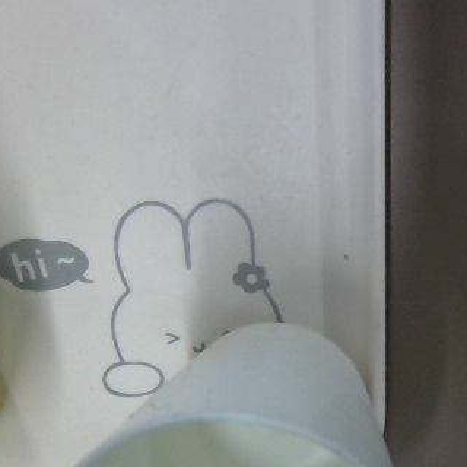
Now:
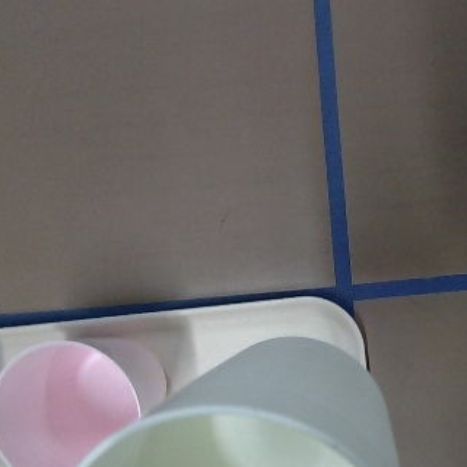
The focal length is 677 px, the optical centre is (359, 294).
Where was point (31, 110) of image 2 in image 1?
out of view
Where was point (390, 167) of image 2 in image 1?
out of view
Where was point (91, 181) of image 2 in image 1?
out of view
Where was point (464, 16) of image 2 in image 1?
out of view
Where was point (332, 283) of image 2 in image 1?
out of view
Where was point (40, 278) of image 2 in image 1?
out of view
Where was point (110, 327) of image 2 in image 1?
out of view
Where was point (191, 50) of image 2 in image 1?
out of view
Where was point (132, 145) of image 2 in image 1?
out of view
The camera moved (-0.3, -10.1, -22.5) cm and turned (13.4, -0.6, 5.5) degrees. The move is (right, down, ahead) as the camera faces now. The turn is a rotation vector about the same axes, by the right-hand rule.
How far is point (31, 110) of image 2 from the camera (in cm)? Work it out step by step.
Match in image 1: out of view, so can't triangulate
Depth ~ 40.8 cm
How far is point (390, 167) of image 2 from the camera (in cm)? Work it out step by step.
Match in image 1: out of view, so can't triangulate
Depth ~ 41.2 cm
